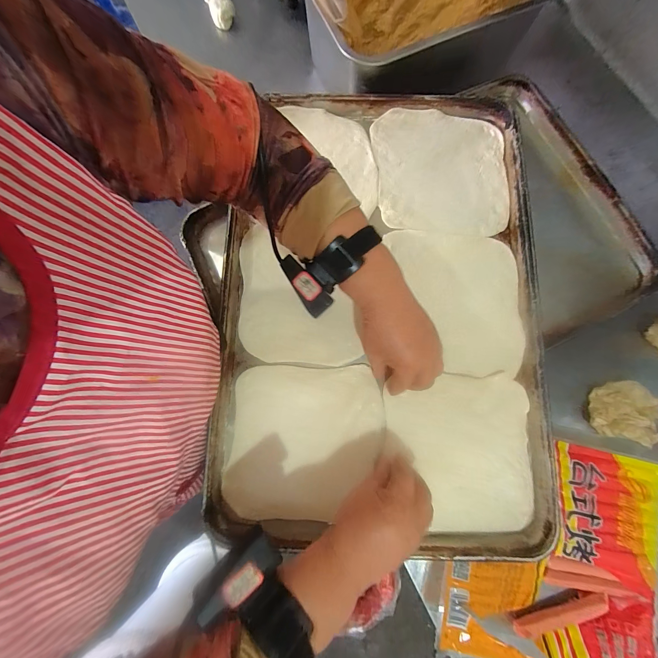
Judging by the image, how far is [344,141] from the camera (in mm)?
438

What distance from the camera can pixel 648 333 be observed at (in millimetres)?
460

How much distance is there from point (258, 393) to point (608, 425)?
0.510m

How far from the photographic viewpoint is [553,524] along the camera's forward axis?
326mm

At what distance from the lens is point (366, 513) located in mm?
273

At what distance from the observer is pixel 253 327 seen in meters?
0.388

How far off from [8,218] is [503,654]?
62.1 centimetres

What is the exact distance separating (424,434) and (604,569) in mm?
314

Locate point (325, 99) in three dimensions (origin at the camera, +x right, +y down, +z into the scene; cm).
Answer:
(-0.5, -34.1, 43.3)

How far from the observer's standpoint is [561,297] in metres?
0.442

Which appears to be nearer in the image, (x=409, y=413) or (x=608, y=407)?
(x=409, y=413)

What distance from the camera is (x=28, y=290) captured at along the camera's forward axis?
0.147 m

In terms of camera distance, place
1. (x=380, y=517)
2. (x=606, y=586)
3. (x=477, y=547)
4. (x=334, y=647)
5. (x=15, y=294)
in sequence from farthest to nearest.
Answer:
1. (x=334, y=647)
2. (x=606, y=586)
3. (x=477, y=547)
4. (x=380, y=517)
5. (x=15, y=294)

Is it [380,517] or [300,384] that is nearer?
[380,517]

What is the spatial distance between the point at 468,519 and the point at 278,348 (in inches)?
12.06

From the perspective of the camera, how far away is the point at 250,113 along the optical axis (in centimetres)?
23.2

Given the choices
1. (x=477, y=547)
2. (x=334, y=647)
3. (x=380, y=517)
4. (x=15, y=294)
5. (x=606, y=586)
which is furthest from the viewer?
(x=334, y=647)

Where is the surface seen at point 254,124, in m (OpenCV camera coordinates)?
(-0.060, -0.166, 0.236)

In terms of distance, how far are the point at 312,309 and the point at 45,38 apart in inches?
9.47

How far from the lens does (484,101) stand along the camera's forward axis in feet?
1.429

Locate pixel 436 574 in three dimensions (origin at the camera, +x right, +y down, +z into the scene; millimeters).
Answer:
(151, 346, 411)

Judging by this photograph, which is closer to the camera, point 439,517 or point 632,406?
point 439,517

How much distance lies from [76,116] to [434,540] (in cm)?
47.6
